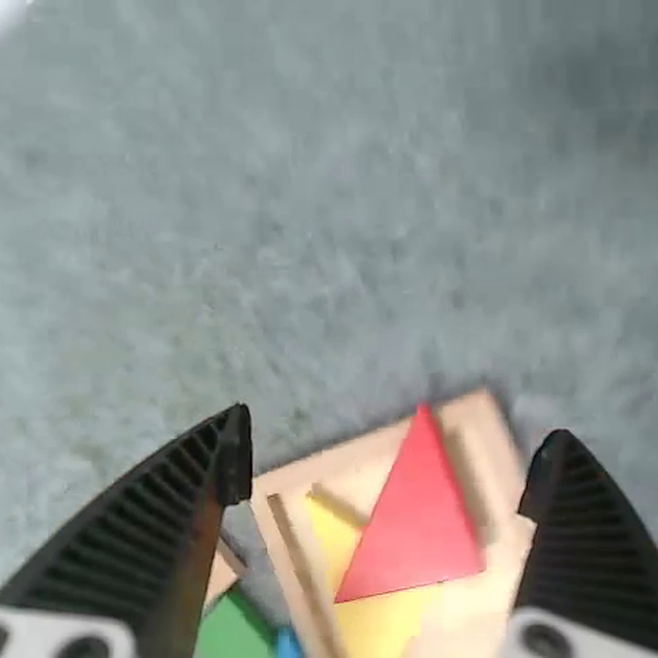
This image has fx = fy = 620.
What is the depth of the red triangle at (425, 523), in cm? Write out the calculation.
Real span ≈ 4.6 cm
Edge pixels: (376, 502), (479, 547)
Apparent span = sqrt((479 - 376)^2 + (547 - 502)^2) = 112 px
Distance = focal length * real span / apparent span = 620 * 4.6 / 112 = 25.5 cm
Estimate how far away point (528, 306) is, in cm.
25.1
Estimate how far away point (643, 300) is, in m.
0.232
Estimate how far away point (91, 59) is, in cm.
34.9
